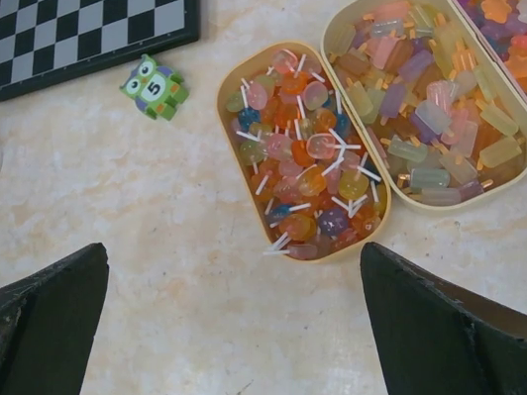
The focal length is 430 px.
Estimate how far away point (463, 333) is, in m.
0.081
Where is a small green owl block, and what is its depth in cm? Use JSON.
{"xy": [153, 85], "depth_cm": 44.6}
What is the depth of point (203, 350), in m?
0.380
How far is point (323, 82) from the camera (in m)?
0.348
